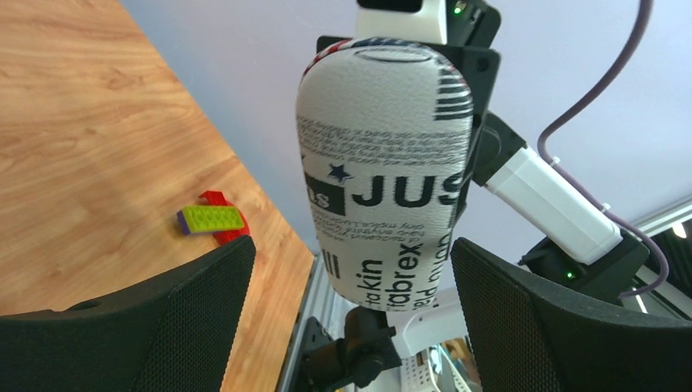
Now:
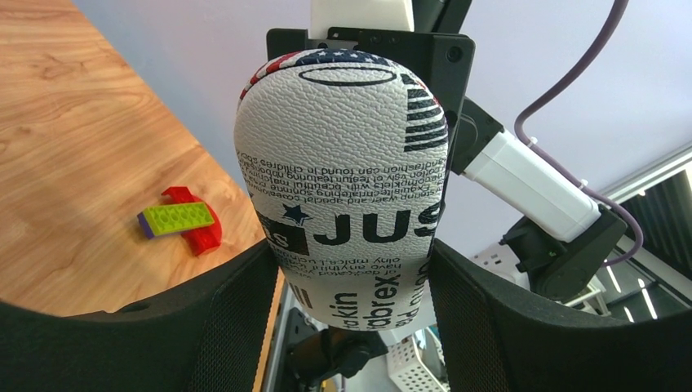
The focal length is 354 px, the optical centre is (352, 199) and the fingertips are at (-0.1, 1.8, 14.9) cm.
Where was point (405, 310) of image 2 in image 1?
[424, 287]
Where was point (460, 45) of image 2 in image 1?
[488, 56]
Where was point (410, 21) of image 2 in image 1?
[443, 36]
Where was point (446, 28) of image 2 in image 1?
[476, 45]
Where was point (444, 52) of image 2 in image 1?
[473, 62]
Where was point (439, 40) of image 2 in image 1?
[469, 51]
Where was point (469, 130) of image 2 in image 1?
[493, 143]
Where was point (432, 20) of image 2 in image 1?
[463, 39]
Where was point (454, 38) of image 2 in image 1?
[482, 51]
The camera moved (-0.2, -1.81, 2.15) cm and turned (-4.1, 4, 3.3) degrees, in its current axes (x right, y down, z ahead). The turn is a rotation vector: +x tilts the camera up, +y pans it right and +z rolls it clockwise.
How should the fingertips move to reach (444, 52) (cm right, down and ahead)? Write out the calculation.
Match in image 1: (473, 62)
Lens distortion: too large to triangulate
Depth ≈ 17.9 cm
Right of the camera = (x - centre x) · depth / focal length = (444 - 352) · 17.9 / 354 = 4.7 cm
Down from the camera = (y - centre y) · depth / focal length = (52 - 199) · 17.9 / 354 = -7.4 cm
From the fingertips = (right, down, depth) - fingertips = (4.7, -7.4, 17.9) - (-0.1, 1.8, 14.9) = (4.8, -9.2, 3.0) cm
If I closed now, would that point be between the fingertips? no
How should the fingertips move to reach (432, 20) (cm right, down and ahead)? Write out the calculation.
Match in image 1: (463, 39)
Lens distortion: small, but there's too little parallax to triangulate reliably
Depth ≈ 24.8 cm
Right of the camera ≈ 5.7 cm
Down from the camera ≈ -12.7 cm
From the fingertips = (right, down, depth) - fingertips = (5.7, -12.7, 24.8) - (-0.1, 1.8, 14.9) = (5.8, -14.5, 9.9) cm
If I closed now, would that point be between the fingertips? no
